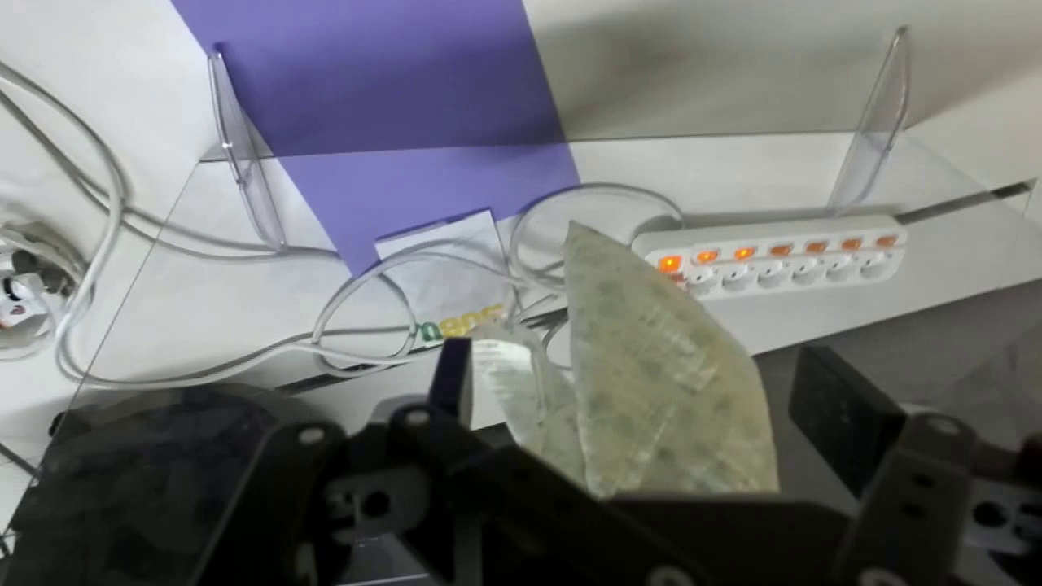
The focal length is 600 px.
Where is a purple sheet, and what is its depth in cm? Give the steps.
Pixel: (388, 82)
Endpoints: (262, 136), (532, 37)
Apparent span = √((532 - 262)² + (136 - 37)²) = 288 px
True span ≈ 25.7 cm
Depth = focal length × true span / apparent span = 600 × 25.7 / 288 = 53.5 cm
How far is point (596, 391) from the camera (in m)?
0.316
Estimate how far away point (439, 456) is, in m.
0.104
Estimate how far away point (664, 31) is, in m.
0.531
